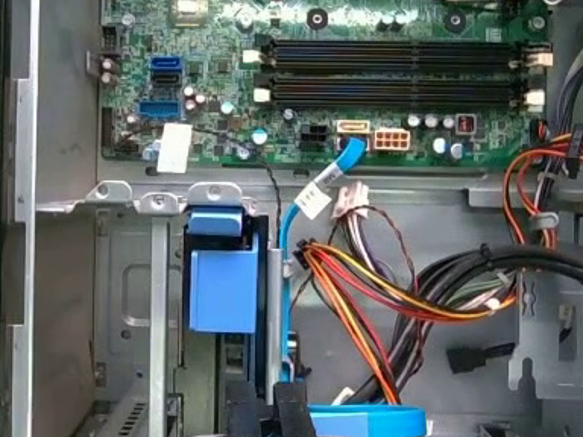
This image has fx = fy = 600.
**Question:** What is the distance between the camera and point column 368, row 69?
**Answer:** about 328 mm

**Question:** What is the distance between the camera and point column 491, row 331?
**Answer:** about 358 mm

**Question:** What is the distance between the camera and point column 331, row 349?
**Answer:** about 355 mm

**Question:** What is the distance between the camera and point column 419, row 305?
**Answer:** about 279 mm

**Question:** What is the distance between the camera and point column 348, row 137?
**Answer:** about 331 mm

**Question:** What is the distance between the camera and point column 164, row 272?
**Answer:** about 196 mm

